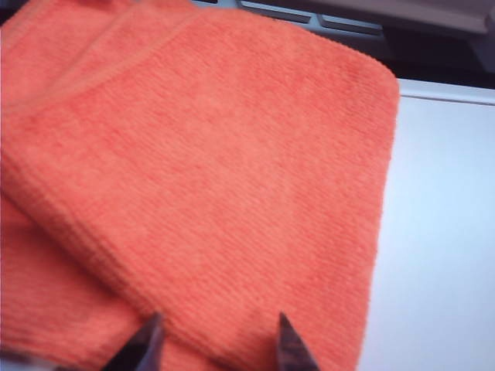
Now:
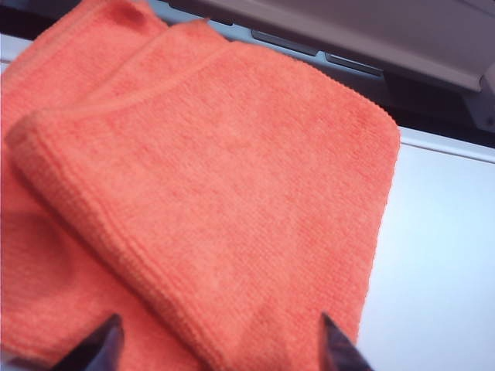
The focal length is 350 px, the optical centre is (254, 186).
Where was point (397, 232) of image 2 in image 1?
[405, 189]
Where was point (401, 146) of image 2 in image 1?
[402, 97]
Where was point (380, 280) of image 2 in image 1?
[390, 240]
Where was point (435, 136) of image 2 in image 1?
[441, 85]
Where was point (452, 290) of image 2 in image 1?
[472, 243]
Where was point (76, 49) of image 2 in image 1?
[39, 36]
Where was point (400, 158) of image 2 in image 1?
[401, 111]
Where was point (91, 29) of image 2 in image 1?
[54, 14]
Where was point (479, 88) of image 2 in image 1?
[485, 30]
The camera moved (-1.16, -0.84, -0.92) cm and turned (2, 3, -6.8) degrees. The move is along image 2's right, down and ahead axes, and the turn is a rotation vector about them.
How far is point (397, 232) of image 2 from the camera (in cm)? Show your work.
In image 1: (405, 189)
Lens distortion: small
With the camera's turn undone = (405, 189) rotated by (-2, -3, 6.8) degrees = (382, 217)
Disparity in x = 382 - 397 = -15 px
Pixels from centre = 382 - 254 = 128 px
Depth = (focal length * move right - pixels from centre * move ahead) / disparity = (350 * (-1.16) - 128 * (-0.92)) / (-15) = (-406 - (-117.76)) / (-15) = -288.24 / (-15) = 19.2 cm
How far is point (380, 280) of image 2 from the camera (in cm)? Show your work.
In image 1: (390, 240)
Lens distortion: small
With the camera's turn undone = (390, 240) rotated by (-2, -3, 6.8) degrees = (362, 266)
Disparity in x = 362 - 380 = -18 px
Pixels from centre = 362 - 254 = 108 px
Depth = (focal length * move right - pixels from centre * move ahead) / disparity = (350 * (-1.16) - 108 * (-0.92)) / (-18) = (-406 - (-99.36)) / (-18) = -306.64 / (-18) = 17.0 cm
